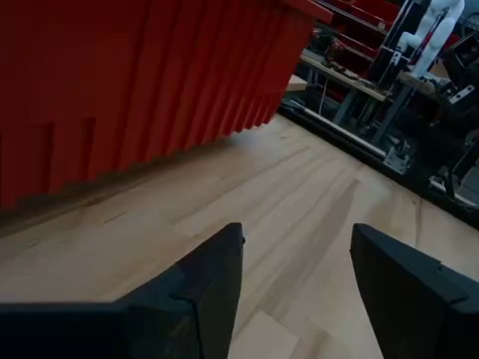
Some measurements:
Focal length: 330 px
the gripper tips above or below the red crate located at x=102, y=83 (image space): below
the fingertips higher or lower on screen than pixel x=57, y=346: higher
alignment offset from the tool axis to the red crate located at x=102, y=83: 142 mm to the left, 43 mm up
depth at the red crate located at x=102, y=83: 244 mm
